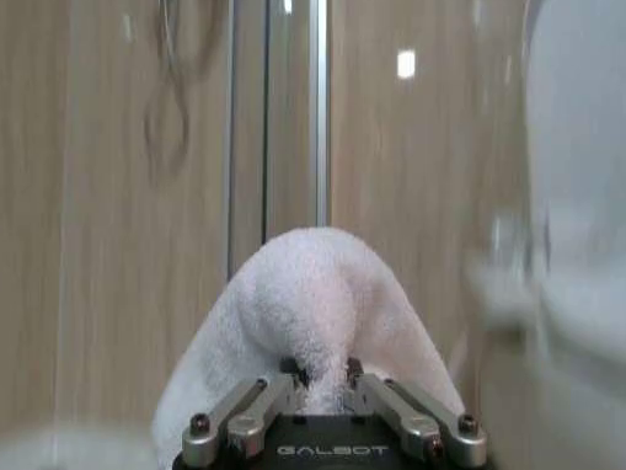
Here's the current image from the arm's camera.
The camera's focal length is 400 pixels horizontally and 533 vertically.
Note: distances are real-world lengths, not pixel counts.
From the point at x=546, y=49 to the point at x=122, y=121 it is 110.8 centimeters.
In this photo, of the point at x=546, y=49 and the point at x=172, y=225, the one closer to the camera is the point at x=546, y=49.
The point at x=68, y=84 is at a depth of 124.9 centimeters.
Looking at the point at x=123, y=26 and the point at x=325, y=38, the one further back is the point at x=123, y=26.
